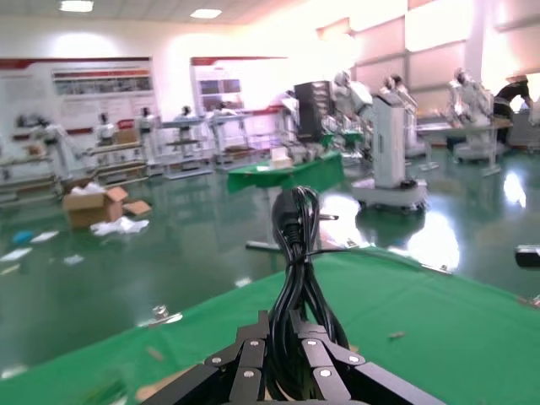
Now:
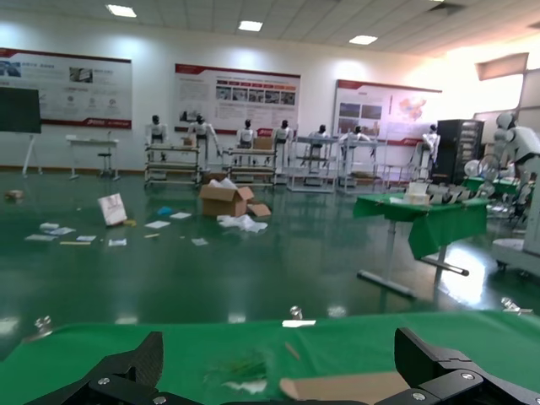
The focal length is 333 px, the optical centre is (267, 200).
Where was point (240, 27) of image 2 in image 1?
[65, 8]
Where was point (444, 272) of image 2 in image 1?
[320, 222]
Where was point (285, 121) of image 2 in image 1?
[145, 108]
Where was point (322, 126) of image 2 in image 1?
[186, 107]
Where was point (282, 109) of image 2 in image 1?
[139, 96]
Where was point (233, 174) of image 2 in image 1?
[101, 175]
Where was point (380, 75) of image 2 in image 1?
[232, 48]
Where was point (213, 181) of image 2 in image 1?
[75, 190]
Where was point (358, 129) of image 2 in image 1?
[222, 105]
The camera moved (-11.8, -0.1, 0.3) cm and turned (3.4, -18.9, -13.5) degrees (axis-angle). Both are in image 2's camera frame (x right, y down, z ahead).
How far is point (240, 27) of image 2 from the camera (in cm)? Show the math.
In image 1: (65, 8)
Lens distortion: small
Corrected for the turn = (65, 8) rotated by (-3.4, 18.9, 13.5) degrees = (236, 28)
Parallax in x = 236 - 240 = -4 px, too small to triangulate
Depth by eye ≈ 731.0 cm
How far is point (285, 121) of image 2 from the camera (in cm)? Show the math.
In image 1: (145, 108)
Lens distortion: small
Corrected for the turn = (145, 108) rotated by (-3.4, 18.9, 13.5) degrees = (280, 121)
Parallax in x = 280 - 285 = -5 px, too small to triangulate
Depth by eye ≈ 805.1 cm
